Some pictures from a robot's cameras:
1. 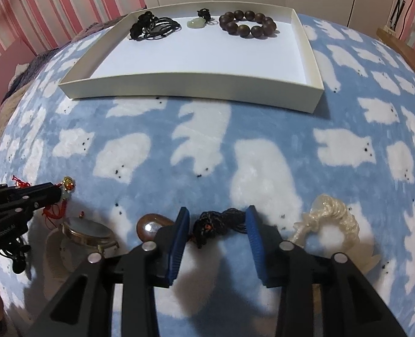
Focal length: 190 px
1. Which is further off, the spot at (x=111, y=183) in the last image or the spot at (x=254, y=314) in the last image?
The spot at (x=111, y=183) in the last image.
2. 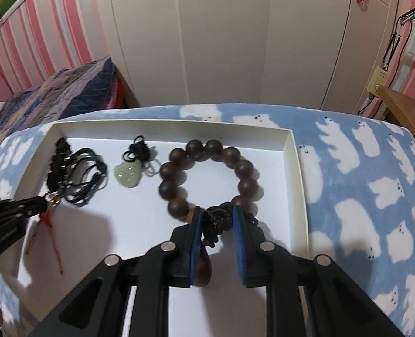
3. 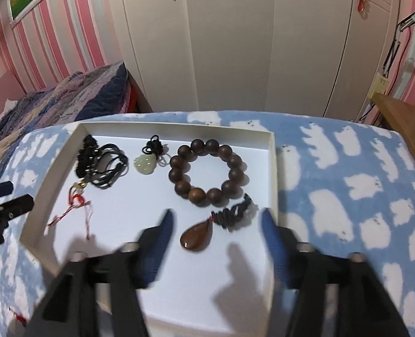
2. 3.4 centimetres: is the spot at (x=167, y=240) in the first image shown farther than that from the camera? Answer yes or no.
Yes.
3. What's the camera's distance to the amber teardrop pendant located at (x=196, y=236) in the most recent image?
18.1 centimetres.
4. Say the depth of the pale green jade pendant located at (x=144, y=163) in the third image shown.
24.2 centimetres.
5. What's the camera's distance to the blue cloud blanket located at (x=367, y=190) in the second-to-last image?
15.9 centimetres.
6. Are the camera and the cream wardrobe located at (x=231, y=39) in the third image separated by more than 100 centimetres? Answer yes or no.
No.
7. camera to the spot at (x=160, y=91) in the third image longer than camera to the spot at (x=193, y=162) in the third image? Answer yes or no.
Yes.
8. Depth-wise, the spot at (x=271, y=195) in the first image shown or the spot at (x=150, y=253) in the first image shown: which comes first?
The spot at (x=150, y=253) in the first image shown.
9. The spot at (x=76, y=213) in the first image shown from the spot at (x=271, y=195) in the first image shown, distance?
17.5 centimetres.
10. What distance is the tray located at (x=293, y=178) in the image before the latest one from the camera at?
15.9 centimetres.
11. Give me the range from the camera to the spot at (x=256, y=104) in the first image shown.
16.8 centimetres.
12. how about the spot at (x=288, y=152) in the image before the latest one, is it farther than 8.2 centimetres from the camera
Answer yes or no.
Yes.
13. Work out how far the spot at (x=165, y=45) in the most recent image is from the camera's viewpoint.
77.9 centimetres.
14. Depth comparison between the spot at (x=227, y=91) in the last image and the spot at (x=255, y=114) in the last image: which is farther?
The spot at (x=227, y=91) in the last image.
